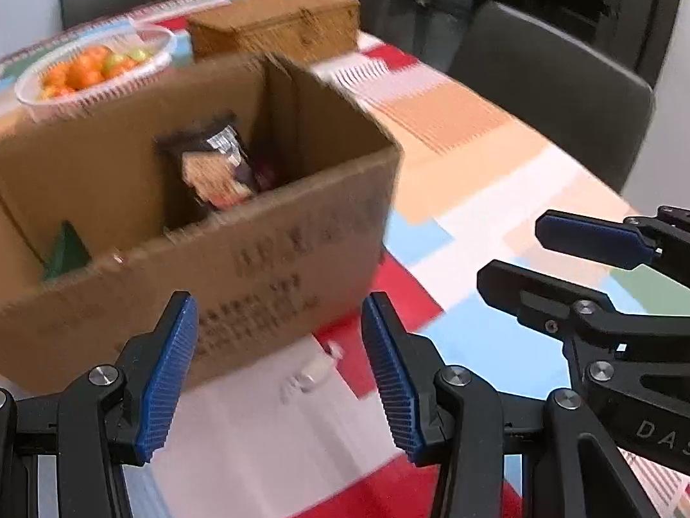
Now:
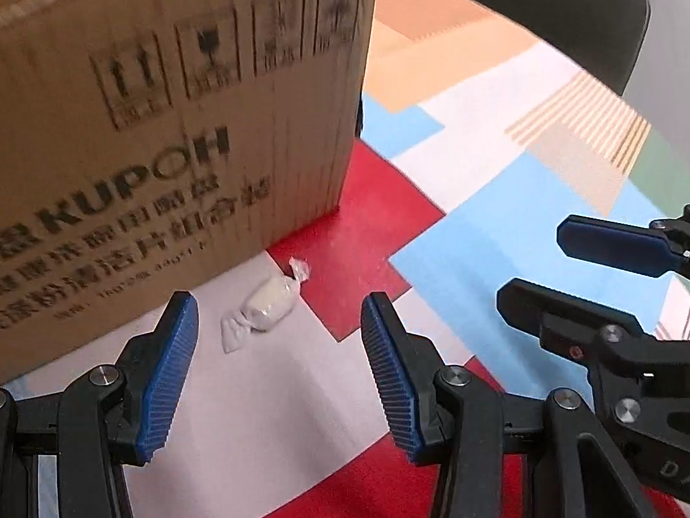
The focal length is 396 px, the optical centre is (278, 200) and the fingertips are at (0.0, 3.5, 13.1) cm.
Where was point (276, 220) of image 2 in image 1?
[322, 317]
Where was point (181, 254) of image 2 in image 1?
[259, 337]
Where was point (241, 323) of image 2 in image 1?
[294, 384]
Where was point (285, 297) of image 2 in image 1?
[325, 368]
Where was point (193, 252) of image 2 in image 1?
[266, 336]
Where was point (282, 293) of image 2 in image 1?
[323, 365]
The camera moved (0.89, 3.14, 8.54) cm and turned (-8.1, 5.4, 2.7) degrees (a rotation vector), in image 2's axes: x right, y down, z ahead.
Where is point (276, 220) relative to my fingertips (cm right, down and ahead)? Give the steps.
Same point in image 1: (322, 317)
Lens distortion: too large to triangulate
Estimated depth ≈ 18.1 cm
Right of the camera = (x - centre x) · depth / focal length = (276 - 278) · 18.1 / 396 = -0.1 cm
Down from the camera = (y - centre y) · depth / focal length = (220 - 200) · 18.1 / 396 = 0.9 cm
From the fingertips = (right, down, depth) - fingertips = (-0.1, 0.9, 18.1) - (0.0, 3.5, 13.1) = (-0.1, -2.6, 5.0) cm
Between the fingers? no
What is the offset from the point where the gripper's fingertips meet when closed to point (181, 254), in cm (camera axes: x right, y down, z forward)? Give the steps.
Same point in image 1: (259, 337)
Lens distortion: small
With the camera's turn undone = (259, 337) rotated by (8.1, -5.4, -2.7) degrees = (228, 279)
Shift in x = 228 - 181 = 47 px
Pixels from centre = 228 - 278 = -50 px
Depth = (focal length · move right - pixels from centre · move ahead) / shift = (396 · 0.89 - (-50) · 8.54) / 47 = (352.44 - (-427)) / 47 = 779.44 / 47 = 16.6 cm
Right of the camera = (x - centre x) · depth / focal length = (181 - 278) · 16.6 / 396 = -4.1 cm
Down from the camera = (y - centre y) · depth / focal length = (254 - 200) · 16.6 / 396 = 2.3 cm
From the fingertips = (right, down, depth) - fingertips = (-4.1, 2.3, 16.6) - (0.0, 3.5, 13.1) = (-4.1, -1.2, 3.5) cm
Between the fingers? no
